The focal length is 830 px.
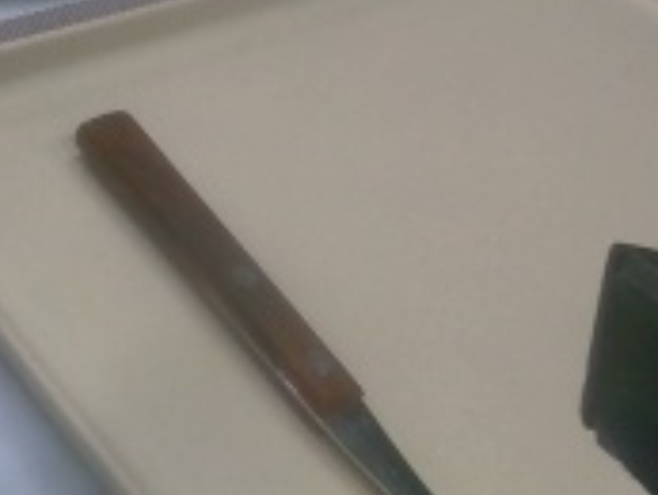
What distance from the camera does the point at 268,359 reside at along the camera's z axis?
0.629 feet

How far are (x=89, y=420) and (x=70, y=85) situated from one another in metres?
0.112

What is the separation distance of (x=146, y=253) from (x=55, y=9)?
10.8 centimetres

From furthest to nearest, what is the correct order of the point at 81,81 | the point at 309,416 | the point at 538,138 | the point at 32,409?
the point at 538,138 → the point at 81,81 → the point at 309,416 → the point at 32,409

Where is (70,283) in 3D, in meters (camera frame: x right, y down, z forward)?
(-0.061, 0.009, 0.187)

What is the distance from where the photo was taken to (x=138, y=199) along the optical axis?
0.673 feet

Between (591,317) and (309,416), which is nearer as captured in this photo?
(309,416)

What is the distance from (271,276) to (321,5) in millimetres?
142

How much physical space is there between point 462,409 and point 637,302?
121 mm

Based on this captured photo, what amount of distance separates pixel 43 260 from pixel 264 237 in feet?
0.199

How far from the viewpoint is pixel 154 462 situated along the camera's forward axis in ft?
0.541

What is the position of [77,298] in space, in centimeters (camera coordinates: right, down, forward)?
(-5.8, 1.2, 18.5)

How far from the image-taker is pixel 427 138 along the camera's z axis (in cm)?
28.3

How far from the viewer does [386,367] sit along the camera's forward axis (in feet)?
0.682

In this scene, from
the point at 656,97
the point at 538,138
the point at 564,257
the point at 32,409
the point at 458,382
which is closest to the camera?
the point at 32,409

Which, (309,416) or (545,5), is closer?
(309,416)

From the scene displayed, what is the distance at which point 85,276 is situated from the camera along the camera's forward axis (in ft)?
0.625

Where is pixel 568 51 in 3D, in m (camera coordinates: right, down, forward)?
(0.095, -0.081, 0.365)

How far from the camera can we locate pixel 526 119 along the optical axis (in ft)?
1.032

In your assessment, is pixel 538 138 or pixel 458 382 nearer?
pixel 458 382

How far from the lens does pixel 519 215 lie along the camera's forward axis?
0.895 ft

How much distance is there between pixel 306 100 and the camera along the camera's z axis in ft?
0.891
